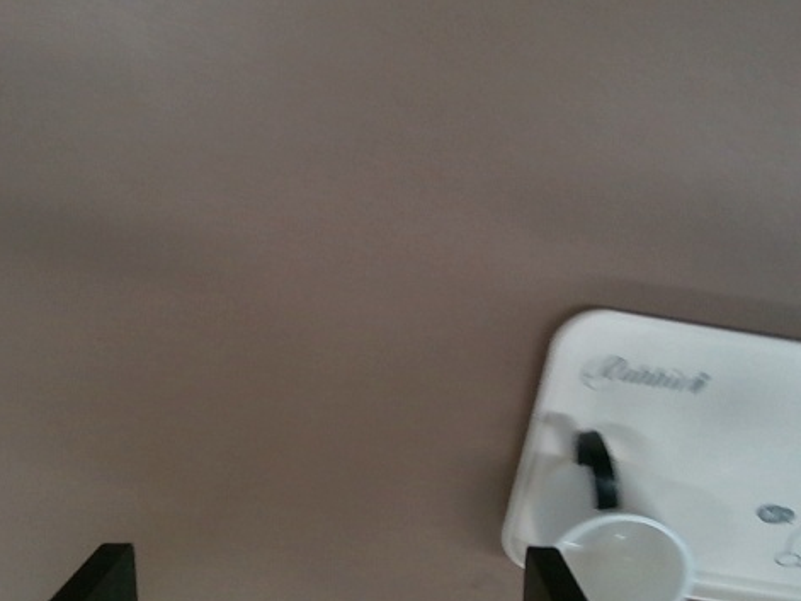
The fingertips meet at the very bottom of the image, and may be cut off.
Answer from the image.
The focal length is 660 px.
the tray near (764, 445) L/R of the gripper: Right.
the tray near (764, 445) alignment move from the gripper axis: Right by 30.0 centimetres and down by 4.9 centimetres.
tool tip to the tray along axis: 31.5 centimetres.
